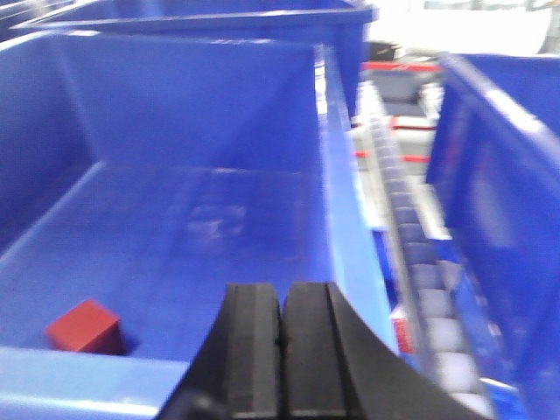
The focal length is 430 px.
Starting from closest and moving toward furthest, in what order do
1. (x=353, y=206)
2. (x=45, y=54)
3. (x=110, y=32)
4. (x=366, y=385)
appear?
1. (x=366, y=385)
2. (x=353, y=206)
3. (x=45, y=54)
4. (x=110, y=32)

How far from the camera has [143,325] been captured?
0.36 meters

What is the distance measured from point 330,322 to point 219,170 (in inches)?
19.80

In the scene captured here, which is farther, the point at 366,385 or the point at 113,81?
the point at 113,81

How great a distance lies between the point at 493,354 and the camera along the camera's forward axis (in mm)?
351

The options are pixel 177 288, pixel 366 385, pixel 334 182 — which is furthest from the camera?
pixel 177 288

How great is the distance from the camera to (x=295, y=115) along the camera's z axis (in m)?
0.54

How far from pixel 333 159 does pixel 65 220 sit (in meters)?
0.35

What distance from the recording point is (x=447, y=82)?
1.600 feet

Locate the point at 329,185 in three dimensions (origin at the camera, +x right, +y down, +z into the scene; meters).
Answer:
(0.027, -0.005, 0.239)

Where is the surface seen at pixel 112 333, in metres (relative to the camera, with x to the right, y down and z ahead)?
(-0.123, 0.102, 0.319)

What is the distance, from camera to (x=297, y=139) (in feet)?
1.83

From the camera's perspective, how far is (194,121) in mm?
560

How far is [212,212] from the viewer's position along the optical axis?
0.50 m

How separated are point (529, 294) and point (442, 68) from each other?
294 millimetres

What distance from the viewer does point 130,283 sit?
398 mm

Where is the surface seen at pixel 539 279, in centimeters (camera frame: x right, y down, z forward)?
(17.6, 5.7, 29.6)

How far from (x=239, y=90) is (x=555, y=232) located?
0.38m

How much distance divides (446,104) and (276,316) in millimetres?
456

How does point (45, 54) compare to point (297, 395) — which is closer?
point (297, 395)

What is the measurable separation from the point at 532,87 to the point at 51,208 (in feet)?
1.94

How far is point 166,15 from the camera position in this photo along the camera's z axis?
0.85 metres

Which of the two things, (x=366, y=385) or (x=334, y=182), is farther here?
(x=334, y=182)
